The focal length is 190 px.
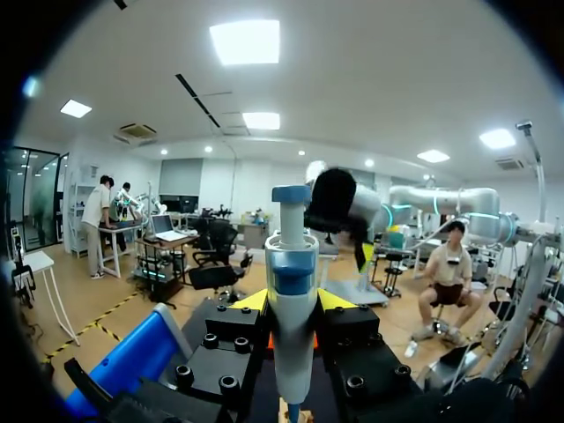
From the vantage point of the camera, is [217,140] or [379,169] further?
[379,169]

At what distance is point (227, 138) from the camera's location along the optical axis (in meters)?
3.545

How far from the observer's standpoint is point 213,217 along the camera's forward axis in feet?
15.007

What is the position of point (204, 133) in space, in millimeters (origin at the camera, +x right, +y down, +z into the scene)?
(-1829, -1849, 3373)

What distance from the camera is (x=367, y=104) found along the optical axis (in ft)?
6.590

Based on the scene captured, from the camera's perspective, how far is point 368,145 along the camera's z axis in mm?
3609

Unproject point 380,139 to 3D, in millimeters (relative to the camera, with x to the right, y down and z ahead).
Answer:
(1751, -1585, 3134)

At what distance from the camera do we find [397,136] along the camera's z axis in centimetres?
276.9

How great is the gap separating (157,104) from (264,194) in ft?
12.049

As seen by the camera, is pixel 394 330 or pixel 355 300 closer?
pixel 394 330

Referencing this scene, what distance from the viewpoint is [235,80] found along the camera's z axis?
5.470ft

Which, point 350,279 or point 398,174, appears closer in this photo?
point 350,279

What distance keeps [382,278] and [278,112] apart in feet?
11.202

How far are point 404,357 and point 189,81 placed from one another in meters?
3.642

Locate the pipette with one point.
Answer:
[291, 265]

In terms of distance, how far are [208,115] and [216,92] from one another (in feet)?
2.447

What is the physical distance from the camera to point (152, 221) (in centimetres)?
173.8

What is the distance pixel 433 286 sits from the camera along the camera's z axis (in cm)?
144.3
